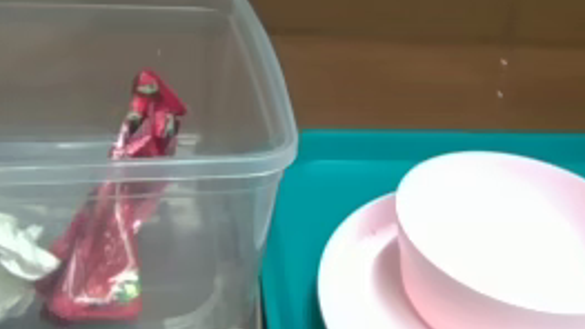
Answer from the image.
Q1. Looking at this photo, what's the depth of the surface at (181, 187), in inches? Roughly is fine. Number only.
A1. 10

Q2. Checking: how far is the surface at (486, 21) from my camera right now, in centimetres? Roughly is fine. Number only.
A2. 64

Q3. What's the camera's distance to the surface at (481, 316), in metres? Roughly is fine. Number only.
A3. 0.30

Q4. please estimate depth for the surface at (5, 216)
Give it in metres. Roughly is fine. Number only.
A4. 0.27

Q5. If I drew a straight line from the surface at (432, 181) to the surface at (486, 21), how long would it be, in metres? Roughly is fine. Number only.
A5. 0.33

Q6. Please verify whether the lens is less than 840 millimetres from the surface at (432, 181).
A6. yes

